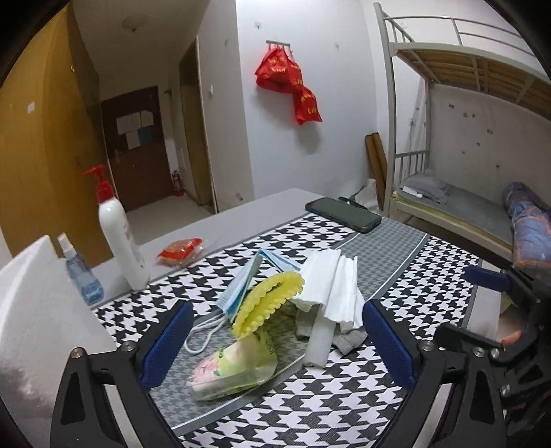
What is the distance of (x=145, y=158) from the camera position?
2896 millimetres

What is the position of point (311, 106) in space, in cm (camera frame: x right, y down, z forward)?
(24.2, -94.1, 127.2)

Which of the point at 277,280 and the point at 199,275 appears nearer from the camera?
the point at 277,280

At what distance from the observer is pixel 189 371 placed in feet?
0.570

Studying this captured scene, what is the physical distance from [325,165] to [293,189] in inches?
48.64

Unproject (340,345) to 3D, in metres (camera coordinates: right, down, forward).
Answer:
(0.062, 0.102, 0.182)

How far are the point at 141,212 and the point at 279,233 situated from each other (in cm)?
336.7

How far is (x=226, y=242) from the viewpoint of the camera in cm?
38.9

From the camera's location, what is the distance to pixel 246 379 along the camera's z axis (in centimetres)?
14.5

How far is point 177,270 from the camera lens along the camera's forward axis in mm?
327

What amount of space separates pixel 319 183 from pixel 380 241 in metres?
1.479

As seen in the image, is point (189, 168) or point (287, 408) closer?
point (287, 408)

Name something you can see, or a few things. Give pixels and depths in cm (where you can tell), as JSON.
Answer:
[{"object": "red crinkled packet", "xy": [180, 252], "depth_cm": 33.0}, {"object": "white pump bottle", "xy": [120, 238], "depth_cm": 23.9}, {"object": "small clear blue spray bottle", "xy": [80, 272]}, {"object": "houndstooth mat", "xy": [430, 276], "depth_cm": 25.5}, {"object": "dark smartphone", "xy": [344, 214], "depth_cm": 42.0}, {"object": "bare grey tabletop", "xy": [220, 224], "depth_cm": 45.9}]

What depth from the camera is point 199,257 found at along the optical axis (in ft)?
1.159

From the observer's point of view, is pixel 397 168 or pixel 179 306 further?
pixel 397 168

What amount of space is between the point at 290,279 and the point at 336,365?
0.109m

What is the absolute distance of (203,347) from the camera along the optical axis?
200mm

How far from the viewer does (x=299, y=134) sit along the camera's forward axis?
1429mm
